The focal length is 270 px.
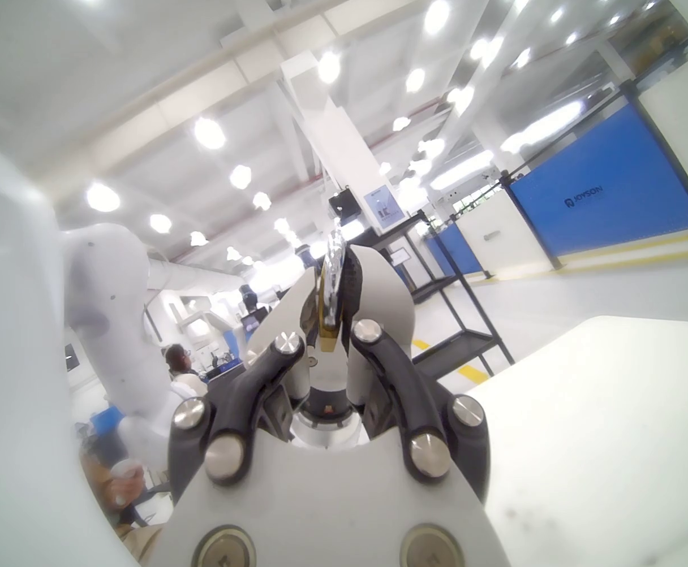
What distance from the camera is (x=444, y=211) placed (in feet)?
18.413

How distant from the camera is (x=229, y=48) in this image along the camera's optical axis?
8.002 feet

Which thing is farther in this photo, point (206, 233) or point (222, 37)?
point (206, 233)

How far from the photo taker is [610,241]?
209.1 cm

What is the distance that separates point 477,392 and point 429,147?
6016mm

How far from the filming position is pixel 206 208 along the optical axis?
4.460 metres

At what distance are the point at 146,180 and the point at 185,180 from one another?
0.491 meters

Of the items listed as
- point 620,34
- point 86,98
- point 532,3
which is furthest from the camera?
point 620,34

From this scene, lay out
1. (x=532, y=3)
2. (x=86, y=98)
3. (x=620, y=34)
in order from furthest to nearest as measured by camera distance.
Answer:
(x=620, y=34)
(x=532, y=3)
(x=86, y=98)

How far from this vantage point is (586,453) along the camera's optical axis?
32.7cm

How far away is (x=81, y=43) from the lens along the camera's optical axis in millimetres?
1920

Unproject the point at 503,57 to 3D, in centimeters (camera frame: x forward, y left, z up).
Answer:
(362.0, -233.4, 328.5)

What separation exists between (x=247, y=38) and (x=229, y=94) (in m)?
0.563

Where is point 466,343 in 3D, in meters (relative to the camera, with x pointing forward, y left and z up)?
(1.351, -0.608, -0.294)

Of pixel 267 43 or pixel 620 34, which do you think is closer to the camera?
pixel 267 43

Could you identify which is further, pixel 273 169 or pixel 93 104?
pixel 273 169

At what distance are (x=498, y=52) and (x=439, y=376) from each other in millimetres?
4621

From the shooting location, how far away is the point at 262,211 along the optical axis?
17.666ft

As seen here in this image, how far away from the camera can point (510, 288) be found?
3.110 metres

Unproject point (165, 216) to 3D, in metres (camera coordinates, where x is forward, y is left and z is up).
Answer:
(4.033, 2.746, 1.031)

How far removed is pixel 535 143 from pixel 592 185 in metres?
3.841

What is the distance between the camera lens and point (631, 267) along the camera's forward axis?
1864 millimetres

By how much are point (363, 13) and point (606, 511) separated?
3595mm
